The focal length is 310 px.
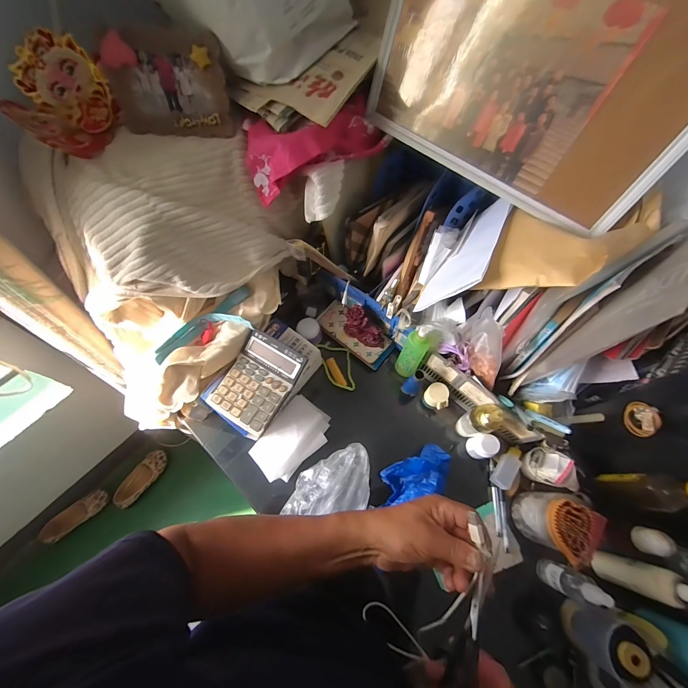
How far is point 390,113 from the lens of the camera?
0.507 m

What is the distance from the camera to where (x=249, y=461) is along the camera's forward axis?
2.121 ft

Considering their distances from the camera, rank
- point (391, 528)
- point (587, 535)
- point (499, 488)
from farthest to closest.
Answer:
point (499, 488), point (587, 535), point (391, 528)

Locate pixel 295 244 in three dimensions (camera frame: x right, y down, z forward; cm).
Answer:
(-8.2, -16.8, 53.3)

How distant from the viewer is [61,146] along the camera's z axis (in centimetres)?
45.6

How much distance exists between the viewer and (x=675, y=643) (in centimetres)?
47.6

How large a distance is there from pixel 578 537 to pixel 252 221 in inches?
28.25

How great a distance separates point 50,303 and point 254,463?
491 millimetres

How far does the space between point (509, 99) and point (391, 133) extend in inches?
7.03

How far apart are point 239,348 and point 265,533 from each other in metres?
0.365

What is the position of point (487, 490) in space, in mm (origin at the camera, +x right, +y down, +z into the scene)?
(283, 290, 622)

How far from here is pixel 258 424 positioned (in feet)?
1.915

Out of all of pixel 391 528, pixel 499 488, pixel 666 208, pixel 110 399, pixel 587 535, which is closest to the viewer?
pixel 391 528

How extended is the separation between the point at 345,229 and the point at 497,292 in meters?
0.302

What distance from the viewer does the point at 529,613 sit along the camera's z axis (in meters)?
0.552

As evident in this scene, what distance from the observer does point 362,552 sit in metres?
0.354

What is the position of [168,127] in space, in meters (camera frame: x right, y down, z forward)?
(-0.285, -0.352, 0.512)

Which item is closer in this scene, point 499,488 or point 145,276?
point 145,276

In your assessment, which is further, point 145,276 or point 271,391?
point 271,391

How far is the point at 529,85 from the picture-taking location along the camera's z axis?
0.392m

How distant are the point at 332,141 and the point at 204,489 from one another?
5.413 ft

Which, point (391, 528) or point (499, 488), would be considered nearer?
point (391, 528)

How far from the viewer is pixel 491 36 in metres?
0.398
